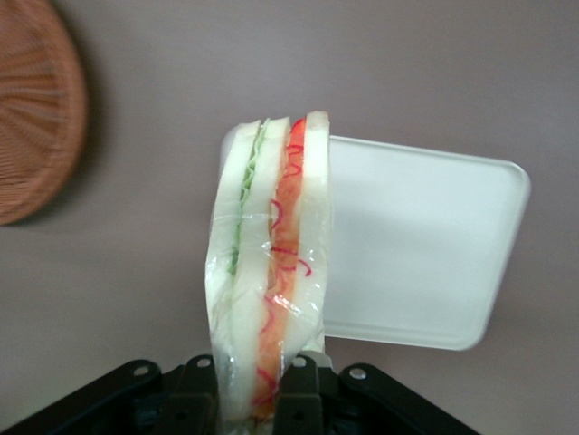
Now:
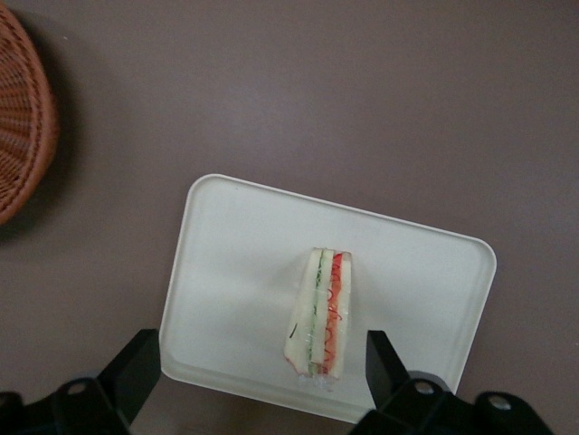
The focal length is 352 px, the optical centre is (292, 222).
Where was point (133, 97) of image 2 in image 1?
[153, 52]
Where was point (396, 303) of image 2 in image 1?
[431, 231]
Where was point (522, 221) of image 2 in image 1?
[549, 140]
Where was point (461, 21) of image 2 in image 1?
out of view
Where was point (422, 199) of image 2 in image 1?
[452, 129]
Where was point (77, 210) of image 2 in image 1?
[114, 176]
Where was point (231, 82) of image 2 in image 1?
[252, 26]
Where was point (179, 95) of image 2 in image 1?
[201, 45]
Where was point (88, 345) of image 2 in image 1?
[144, 303]
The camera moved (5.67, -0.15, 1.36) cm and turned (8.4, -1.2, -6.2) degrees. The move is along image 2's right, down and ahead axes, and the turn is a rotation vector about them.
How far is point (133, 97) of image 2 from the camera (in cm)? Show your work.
Same point in image 1: (153, 52)
Lens distortion: small
Corrected for the turn = (153, 52) rotated by (-8.4, 1.2, 6.2) degrees = (184, 100)
Shift in x = 184 − 133 = 51 px
Pixels from centre = 184 − 292 = -108 px
Depth = (focal length × move right − pixels from centre × move ahead) ÷ shift = (352 × 5.67 − (-108) × 1.36) ÷ 51 = (1995.84 − (-146.88)) ÷ 51 = 2142.72 ÷ 51 = 42.0 cm
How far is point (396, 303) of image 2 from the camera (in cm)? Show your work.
Same point in image 1: (431, 231)
Lens distortion: small
Corrected for the turn = (431, 231) rotated by (-8.4, 1.2, 6.2) degrees = (438, 299)
Shift in x = 438 − 396 = 42 px
Pixels from centre = 438 − 292 = 146 px
Depth = (focal length × move right − pixels from centre × move ahead) ÷ shift = (352 × 5.67 − 146 × 1.36) ÷ 42 = (1995.84 − 198.56) ÷ 42 = 1797.28 ÷ 42 = 42.8 cm
